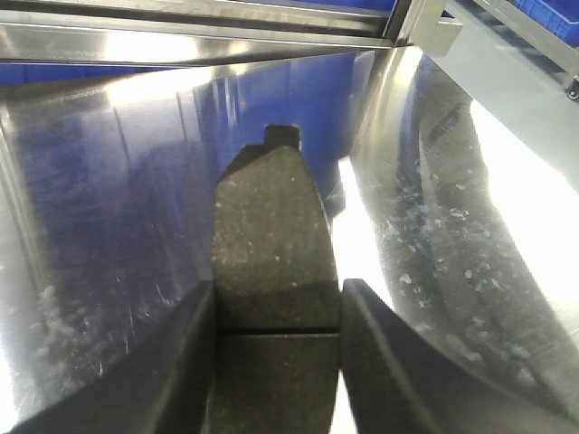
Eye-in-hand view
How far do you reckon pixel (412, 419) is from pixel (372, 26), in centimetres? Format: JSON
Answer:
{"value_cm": 74.3}
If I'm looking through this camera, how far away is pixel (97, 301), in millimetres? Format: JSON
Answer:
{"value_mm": 334}
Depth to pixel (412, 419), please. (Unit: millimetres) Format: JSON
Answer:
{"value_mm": 64}
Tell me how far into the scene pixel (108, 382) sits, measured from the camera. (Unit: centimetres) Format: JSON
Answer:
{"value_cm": 6.9}
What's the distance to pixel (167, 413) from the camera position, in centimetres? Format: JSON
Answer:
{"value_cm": 6.5}
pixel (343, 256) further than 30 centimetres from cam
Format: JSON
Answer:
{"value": true}
